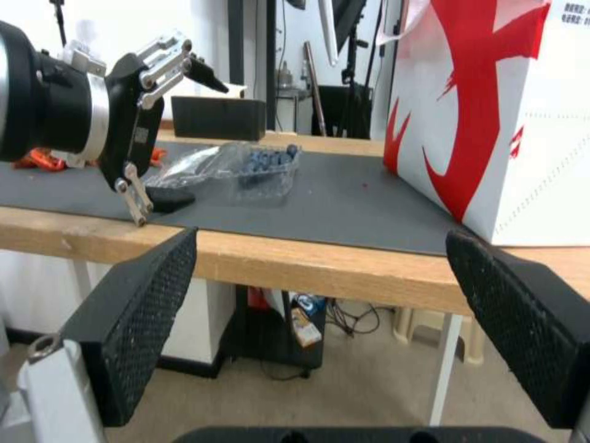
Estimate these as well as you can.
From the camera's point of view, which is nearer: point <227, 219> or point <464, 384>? point <227, 219>
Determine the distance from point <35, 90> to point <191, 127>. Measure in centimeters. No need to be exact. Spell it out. fifty-nine centimetres
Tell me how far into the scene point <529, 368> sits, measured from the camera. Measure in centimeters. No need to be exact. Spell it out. eight centimetres
